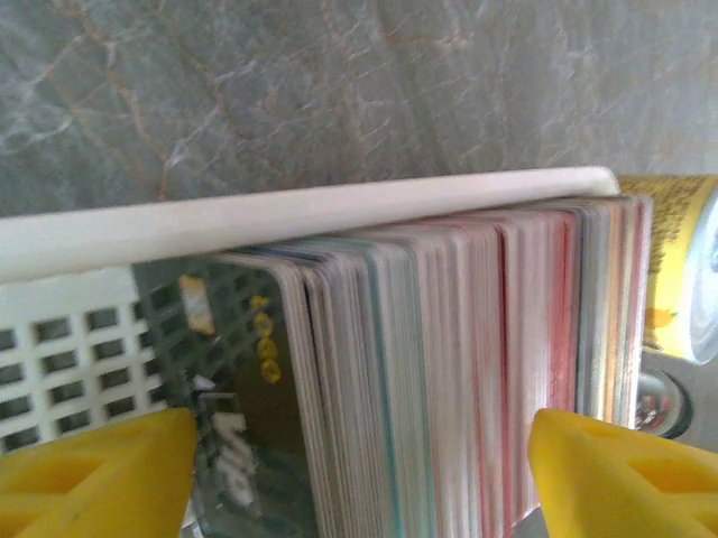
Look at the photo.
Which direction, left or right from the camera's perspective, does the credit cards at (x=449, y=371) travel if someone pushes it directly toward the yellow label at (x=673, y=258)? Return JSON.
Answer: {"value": "right"}
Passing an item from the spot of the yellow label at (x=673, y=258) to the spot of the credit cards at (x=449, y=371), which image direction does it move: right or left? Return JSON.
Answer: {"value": "left"}
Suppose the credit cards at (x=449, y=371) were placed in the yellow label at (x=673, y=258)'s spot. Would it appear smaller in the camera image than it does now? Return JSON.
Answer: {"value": "yes"}
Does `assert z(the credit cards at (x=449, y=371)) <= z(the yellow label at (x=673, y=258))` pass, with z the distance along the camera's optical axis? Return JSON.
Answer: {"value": "yes"}
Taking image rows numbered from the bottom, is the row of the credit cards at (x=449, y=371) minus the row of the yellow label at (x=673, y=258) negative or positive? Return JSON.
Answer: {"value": "negative"}
